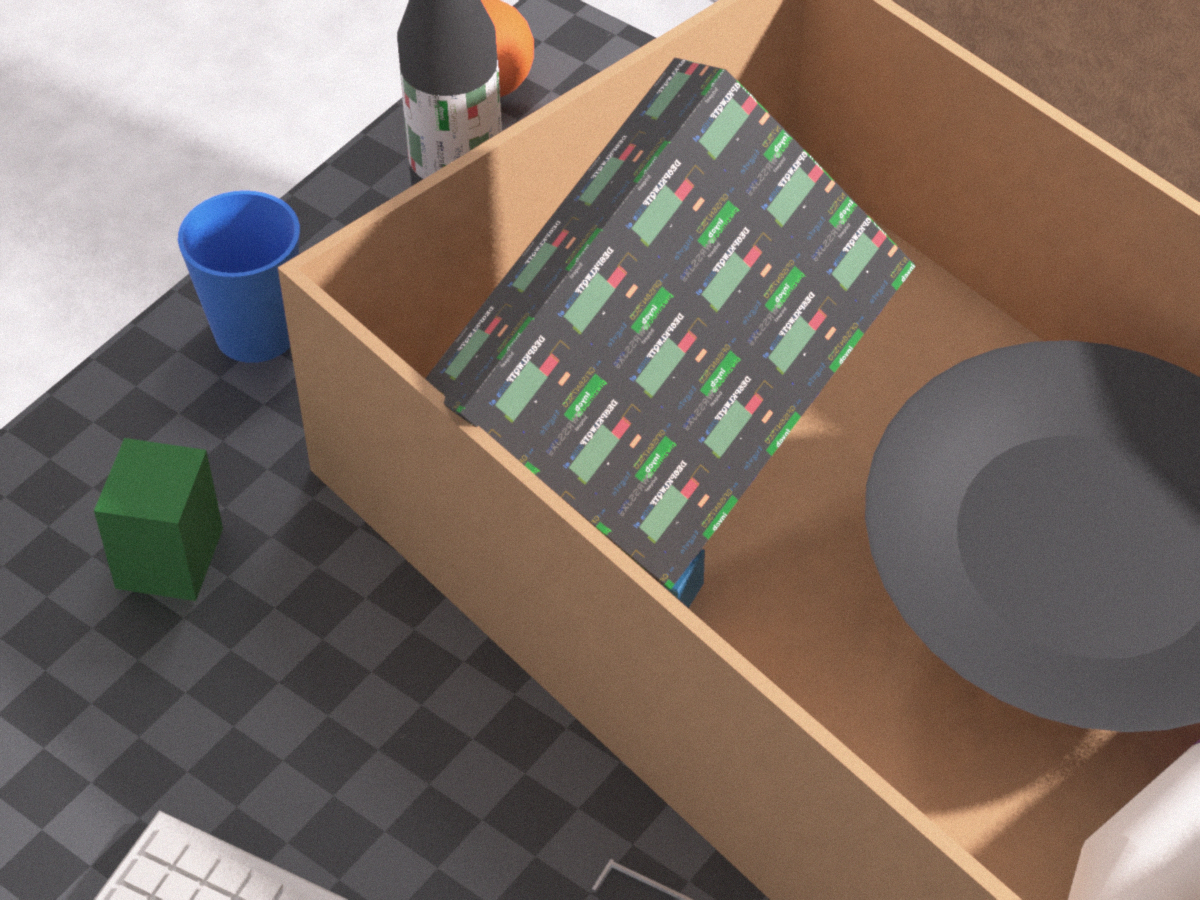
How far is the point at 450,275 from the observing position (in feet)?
4.56

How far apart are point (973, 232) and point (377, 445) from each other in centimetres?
40.3

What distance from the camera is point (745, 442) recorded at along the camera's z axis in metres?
1.30

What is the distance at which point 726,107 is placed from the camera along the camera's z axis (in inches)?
48.78

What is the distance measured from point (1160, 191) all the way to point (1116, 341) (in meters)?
0.13

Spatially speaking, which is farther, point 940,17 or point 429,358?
point 940,17

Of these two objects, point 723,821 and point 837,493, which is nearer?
point 723,821

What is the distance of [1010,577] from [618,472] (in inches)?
8.44

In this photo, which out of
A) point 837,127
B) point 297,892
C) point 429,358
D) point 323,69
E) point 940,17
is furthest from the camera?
point 323,69

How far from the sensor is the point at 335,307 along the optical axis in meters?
1.27

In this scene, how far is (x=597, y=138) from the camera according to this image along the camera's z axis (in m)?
1.41

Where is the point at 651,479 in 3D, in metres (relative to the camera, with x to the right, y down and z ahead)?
(0.027, 0.016, 1.275)

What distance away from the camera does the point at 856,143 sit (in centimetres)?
151.8

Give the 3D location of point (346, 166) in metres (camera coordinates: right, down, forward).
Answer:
(-0.166, -0.186, 1.588)

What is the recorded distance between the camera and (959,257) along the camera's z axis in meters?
1.50

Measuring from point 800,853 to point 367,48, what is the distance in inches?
72.11

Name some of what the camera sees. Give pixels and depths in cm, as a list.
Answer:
- box [673,318]: 125.6 cm
- cup [240,247]: 147.4 cm

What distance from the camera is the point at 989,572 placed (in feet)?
4.19
